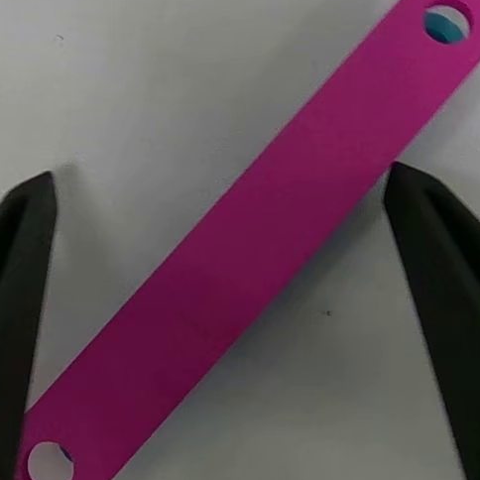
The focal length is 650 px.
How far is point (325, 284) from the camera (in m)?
0.131
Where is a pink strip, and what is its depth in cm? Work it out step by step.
Pixel: (190, 309)
Edge pixels: (211, 209), (289, 279)
Size in the image = sqrt((289 - 211)^2 + (279 - 209)^2) = 105 px
Physical size: about 1.9 cm
Depth = focal length * physical size / size in the image = 650 * 1.9 / 105 = 11.8 cm
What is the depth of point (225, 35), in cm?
14.0
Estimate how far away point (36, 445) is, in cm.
11.8
